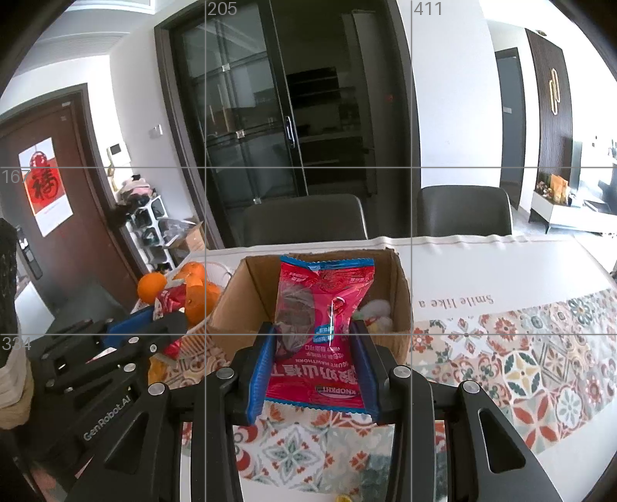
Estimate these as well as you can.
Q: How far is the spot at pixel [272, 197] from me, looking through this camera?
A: I'd say 1603 mm.
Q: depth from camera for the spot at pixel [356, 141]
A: Roughly 2826 mm from the viewpoint.
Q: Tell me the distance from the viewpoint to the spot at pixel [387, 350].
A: 90 mm from the camera.
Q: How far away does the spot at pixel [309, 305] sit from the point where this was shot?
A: 109 mm, roughly.
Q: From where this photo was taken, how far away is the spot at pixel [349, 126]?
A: Close to 2836 mm.
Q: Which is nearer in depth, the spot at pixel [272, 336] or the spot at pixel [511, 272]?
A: Should be the spot at pixel [272, 336].
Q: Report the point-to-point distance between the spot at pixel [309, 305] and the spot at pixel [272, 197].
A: About 1599 mm, straight-line.
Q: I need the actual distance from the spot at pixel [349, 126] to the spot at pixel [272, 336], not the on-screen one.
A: I'd say 3390 mm.
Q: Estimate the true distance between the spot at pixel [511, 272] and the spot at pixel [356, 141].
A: That's roughly 2921 mm.
